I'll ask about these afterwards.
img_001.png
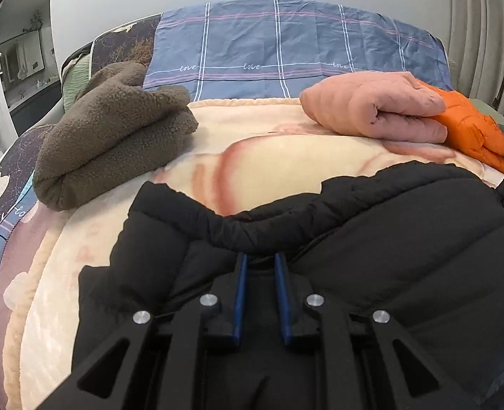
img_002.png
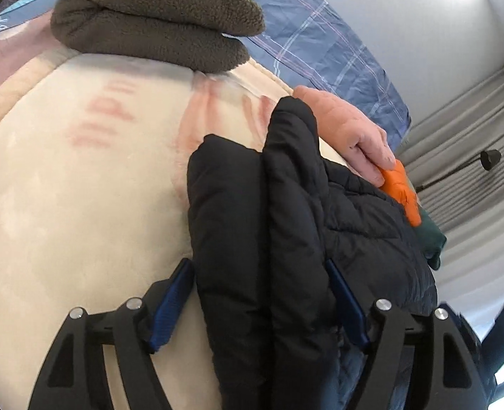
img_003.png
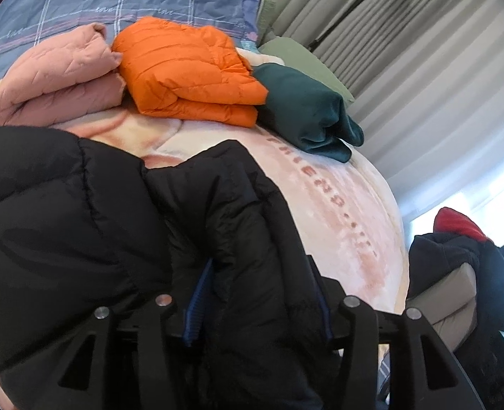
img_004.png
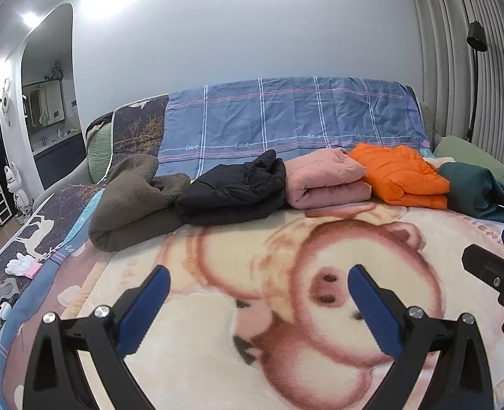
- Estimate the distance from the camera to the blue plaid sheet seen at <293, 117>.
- 41.4 inches
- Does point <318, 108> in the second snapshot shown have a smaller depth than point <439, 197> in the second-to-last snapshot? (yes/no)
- Yes
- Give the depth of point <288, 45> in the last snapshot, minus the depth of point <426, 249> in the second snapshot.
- 20.3 inches
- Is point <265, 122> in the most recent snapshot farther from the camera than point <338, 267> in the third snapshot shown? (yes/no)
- Yes
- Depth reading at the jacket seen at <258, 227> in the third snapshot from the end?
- 3.8 inches
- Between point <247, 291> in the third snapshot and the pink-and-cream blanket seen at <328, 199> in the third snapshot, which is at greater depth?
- The pink-and-cream blanket seen at <328, 199> in the third snapshot
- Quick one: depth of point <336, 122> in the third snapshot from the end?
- 15.8 inches
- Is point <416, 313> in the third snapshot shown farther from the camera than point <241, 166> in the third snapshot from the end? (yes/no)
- No
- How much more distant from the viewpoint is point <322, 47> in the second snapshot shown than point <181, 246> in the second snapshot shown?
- 26.2 inches
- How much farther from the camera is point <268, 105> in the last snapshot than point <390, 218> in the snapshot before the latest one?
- 24.0 inches
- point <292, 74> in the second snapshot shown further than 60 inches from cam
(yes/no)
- No
